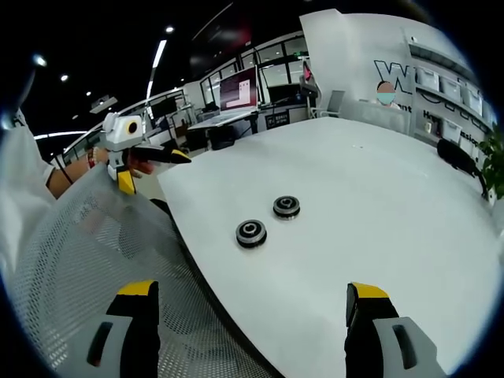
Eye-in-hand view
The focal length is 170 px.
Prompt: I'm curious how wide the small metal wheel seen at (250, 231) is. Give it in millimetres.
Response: Maybe 41 millimetres.

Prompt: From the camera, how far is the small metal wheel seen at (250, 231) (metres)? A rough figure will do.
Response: Roughly 0.22 metres from the viewpoint.

